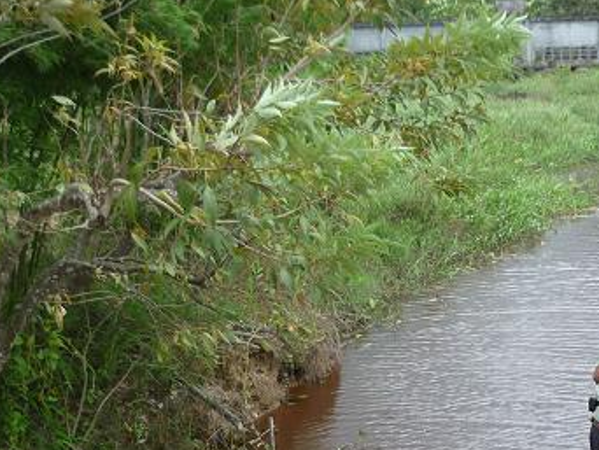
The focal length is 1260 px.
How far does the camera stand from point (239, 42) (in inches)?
357

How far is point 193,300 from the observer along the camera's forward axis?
952cm

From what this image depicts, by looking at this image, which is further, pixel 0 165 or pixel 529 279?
pixel 529 279

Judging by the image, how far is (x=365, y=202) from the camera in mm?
9287

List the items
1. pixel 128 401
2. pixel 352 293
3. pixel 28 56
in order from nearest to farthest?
1. pixel 28 56
2. pixel 128 401
3. pixel 352 293

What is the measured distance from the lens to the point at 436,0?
416 inches

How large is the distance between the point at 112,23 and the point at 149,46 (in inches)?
36.1

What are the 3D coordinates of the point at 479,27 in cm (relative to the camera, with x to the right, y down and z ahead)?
(125, -138, 880)

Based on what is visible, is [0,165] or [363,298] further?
[363,298]

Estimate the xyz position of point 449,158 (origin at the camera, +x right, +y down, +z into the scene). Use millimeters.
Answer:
(2718, -1210, 22837)

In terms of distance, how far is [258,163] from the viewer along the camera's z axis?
6913 millimetres

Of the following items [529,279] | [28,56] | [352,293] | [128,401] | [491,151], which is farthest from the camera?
[491,151]

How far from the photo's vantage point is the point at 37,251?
354 inches

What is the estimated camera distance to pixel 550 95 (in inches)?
1297

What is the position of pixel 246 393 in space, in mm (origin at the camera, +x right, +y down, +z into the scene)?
(-491, 1548, 11626)

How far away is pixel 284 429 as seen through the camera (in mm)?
11865

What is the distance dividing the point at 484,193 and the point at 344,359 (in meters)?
8.03

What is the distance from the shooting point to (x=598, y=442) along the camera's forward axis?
7.19 m

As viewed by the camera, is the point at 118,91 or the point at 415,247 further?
the point at 415,247

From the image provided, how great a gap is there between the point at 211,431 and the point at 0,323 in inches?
108

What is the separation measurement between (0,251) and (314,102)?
2.77 metres

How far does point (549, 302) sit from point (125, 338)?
24.6ft

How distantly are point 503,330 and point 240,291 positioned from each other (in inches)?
222
